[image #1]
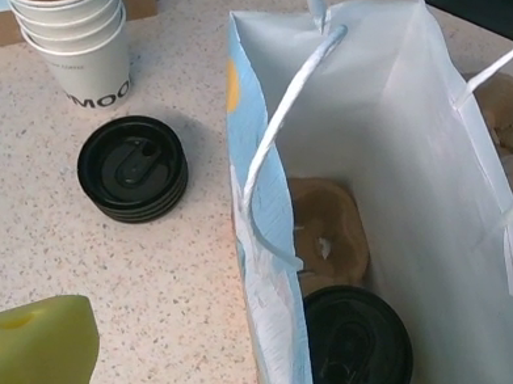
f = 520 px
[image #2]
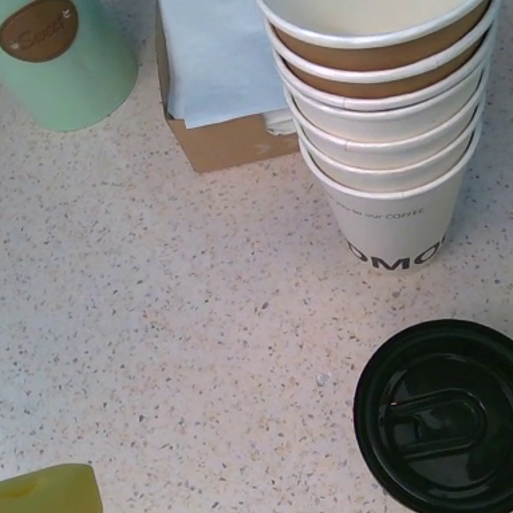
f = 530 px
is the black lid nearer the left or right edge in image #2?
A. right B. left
A
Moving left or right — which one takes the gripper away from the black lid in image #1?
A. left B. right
B
